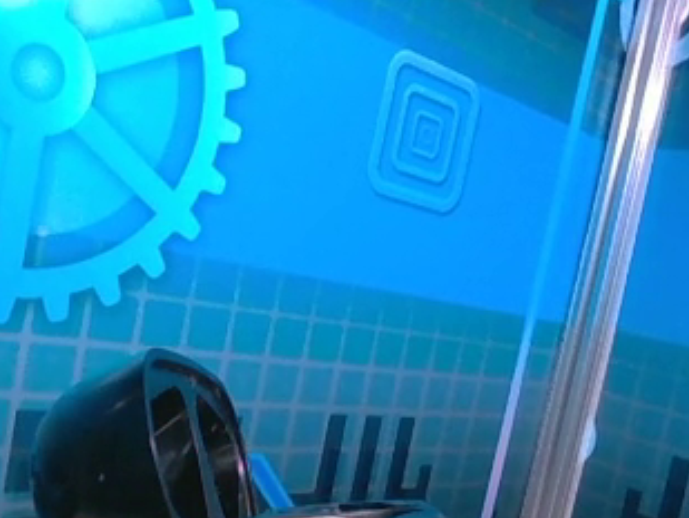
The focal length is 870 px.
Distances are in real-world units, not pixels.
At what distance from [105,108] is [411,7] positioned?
0.276 metres

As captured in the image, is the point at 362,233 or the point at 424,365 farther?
the point at 424,365

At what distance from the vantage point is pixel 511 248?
83.2 cm

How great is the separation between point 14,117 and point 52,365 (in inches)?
5.87

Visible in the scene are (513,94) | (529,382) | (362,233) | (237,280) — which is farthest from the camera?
(529,382)

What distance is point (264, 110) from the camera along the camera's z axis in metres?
0.620

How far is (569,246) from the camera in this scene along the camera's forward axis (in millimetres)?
893

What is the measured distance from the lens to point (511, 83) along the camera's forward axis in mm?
798

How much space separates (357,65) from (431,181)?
0.412 ft

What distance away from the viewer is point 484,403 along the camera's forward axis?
836 mm

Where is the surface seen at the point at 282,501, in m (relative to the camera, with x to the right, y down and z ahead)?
(-0.050, 0.193, 0.677)

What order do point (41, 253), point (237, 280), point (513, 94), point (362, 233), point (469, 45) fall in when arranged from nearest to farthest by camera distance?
point (41, 253) → point (237, 280) → point (362, 233) → point (469, 45) → point (513, 94)

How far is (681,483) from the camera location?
824mm

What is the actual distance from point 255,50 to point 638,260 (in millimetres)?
480

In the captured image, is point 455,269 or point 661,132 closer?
point 455,269

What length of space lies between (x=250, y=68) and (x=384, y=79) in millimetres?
128

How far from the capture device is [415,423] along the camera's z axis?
0.772 m

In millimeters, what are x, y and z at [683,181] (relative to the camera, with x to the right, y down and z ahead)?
(336, -75, 870)

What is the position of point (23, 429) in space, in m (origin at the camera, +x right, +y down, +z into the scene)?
(-0.198, 0.105, 0.525)

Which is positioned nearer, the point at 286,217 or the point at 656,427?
the point at 286,217

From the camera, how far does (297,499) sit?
688mm

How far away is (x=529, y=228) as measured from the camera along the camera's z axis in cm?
84.7

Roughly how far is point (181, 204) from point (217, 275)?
5.8 centimetres
